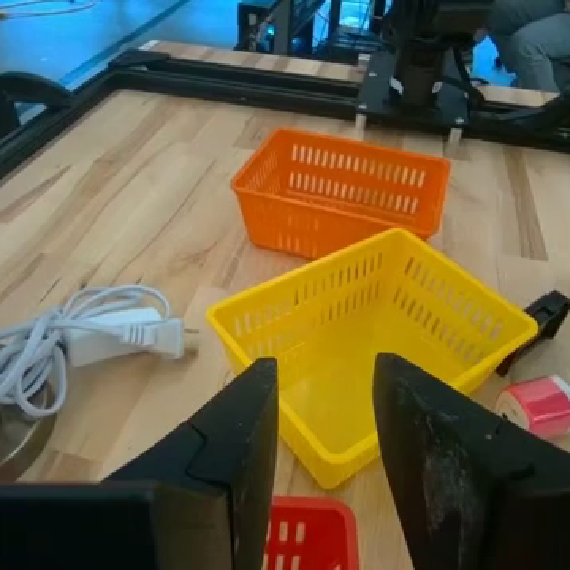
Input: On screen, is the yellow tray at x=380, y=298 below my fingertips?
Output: no
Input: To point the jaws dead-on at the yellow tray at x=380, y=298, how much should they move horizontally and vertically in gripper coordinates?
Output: right: 5.8 centimetres, then down: 7.4 centimetres
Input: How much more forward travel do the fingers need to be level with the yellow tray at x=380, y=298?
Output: about 24.4 centimetres
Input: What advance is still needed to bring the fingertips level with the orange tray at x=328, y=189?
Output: about 37.0 centimetres
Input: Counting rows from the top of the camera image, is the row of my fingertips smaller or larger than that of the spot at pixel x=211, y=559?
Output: smaller
